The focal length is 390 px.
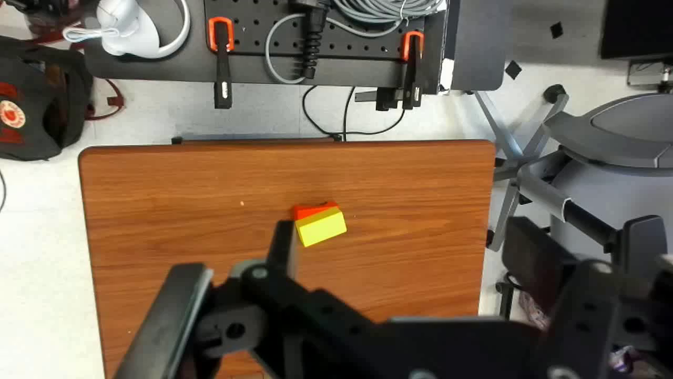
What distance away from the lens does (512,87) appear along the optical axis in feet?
4.665

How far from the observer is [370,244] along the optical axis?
583mm

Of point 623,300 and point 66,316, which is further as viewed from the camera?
point 66,316

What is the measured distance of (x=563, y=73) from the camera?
146.1 cm

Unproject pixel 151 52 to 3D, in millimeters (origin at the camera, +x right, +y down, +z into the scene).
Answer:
(-217, -162, 451)

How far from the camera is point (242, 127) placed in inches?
48.72

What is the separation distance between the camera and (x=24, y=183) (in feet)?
3.613

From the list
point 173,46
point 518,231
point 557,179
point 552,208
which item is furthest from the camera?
point 557,179

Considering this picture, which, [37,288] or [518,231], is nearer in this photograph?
[518,231]

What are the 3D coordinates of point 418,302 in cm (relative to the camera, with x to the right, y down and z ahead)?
(13.3, 18.2, 63.1)

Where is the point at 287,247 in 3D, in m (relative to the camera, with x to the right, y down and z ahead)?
(-0.017, 0.019, 0.131)

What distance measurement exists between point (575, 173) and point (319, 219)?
744 millimetres

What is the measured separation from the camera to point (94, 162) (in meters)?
0.460

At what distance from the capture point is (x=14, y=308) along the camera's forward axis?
1.171 meters

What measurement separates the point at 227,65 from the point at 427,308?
1.571 ft

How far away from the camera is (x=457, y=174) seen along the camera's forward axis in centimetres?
59.8

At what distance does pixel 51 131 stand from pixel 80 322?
0.628m

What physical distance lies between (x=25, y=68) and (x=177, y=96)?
36.1 centimetres

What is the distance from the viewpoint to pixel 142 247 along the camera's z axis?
1.616 feet

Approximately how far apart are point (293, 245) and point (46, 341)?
1472 mm

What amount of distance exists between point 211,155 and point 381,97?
0.282 m

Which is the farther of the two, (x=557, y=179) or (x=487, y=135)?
(x=487, y=135)

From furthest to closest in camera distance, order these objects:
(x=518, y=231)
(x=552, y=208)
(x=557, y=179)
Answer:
(x=557, y=179) > (x=552, y=208) > (x=518, y=231)
